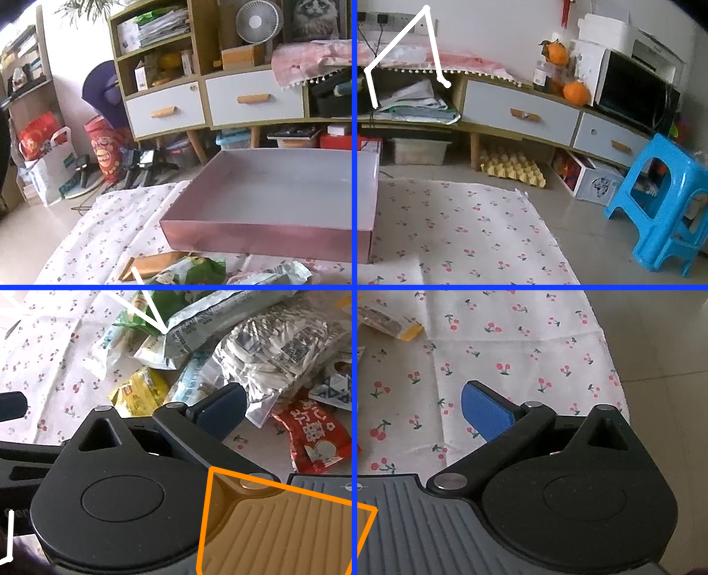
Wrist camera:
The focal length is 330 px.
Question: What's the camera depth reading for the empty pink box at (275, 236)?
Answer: 34.1 cm

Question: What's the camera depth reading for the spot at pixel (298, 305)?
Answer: 27.5 cm

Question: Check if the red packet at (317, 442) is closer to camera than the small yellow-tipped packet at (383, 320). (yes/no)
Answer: yes

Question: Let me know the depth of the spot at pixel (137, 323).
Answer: 24.4 cm

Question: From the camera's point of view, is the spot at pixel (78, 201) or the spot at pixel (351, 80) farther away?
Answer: the spot at pixel (78, 201)

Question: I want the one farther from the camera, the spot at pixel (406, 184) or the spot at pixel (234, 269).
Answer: the spot at pixel (406, 184)

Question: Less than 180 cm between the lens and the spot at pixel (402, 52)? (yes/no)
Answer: yes

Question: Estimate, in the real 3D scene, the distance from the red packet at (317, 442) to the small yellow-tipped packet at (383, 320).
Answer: 12.0 cm

